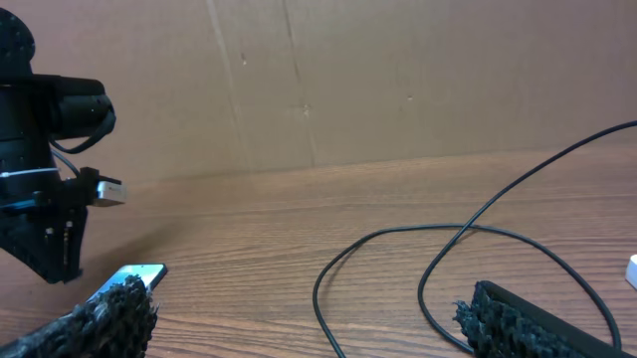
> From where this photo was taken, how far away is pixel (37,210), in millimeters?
Roughly 316 millimeters.
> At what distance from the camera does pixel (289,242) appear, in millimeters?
Roughly 443 millimeters from the viewpoint.
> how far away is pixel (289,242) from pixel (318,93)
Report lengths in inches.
I'd say 11.5 inches.
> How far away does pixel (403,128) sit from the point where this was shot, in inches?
Maybe 23.3 inches.
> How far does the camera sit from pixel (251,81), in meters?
About 0.616 meters.
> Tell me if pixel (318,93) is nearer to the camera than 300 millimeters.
No
